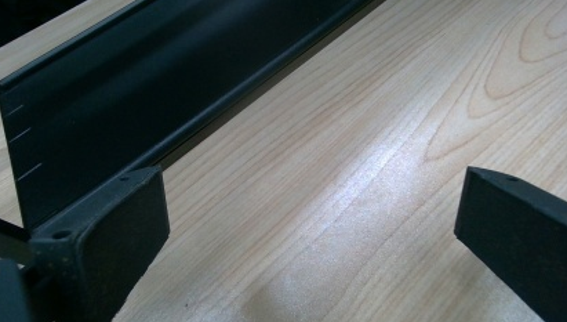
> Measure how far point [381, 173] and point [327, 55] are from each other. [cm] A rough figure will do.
Roughly 10 centimetres
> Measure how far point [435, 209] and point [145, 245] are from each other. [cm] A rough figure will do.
Roughly 11 centimetres
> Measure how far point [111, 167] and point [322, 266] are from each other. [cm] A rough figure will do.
Roughly 13 centimetres
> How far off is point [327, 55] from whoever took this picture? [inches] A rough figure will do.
Roughly 8 inches
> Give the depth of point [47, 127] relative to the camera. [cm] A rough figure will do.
Roughly 22 centimetres
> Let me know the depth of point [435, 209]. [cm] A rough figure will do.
Roughly 13 centimetres
